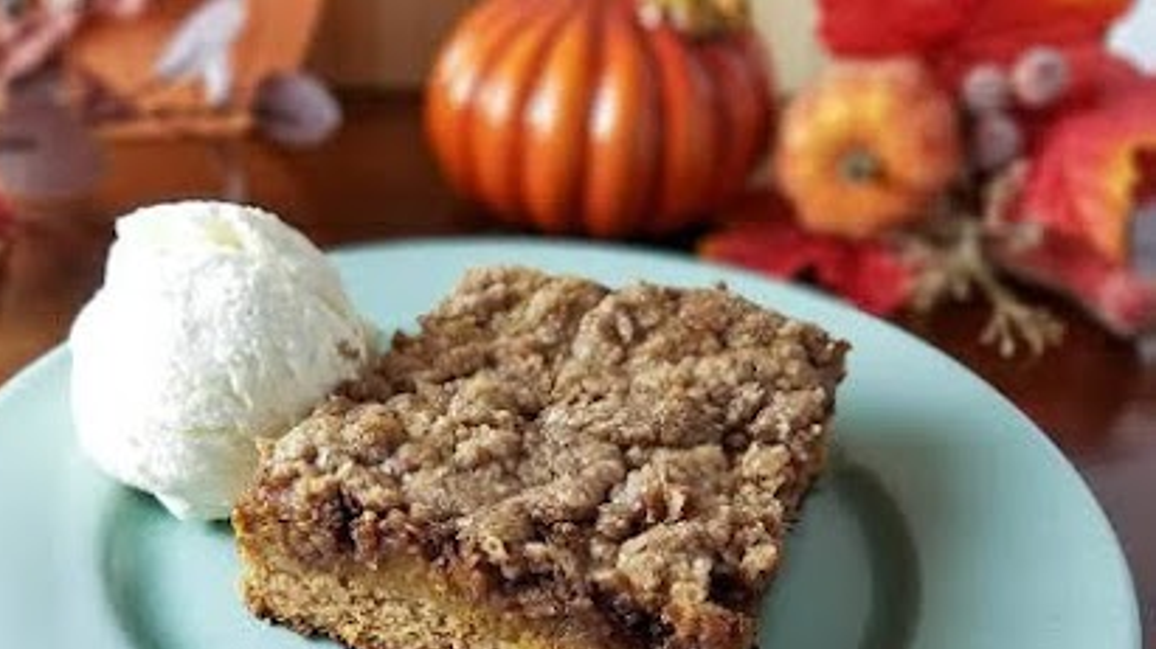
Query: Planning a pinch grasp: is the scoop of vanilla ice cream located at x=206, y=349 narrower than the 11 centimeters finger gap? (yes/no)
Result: Yes.
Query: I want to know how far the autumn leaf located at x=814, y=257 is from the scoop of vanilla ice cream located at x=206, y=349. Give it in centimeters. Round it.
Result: Roughly 17 centimeters.
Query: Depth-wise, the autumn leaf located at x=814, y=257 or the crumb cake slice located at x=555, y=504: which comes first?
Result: The crumb cake slice.
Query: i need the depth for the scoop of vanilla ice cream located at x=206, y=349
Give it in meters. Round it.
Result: I'd estimate 0.43 meters.
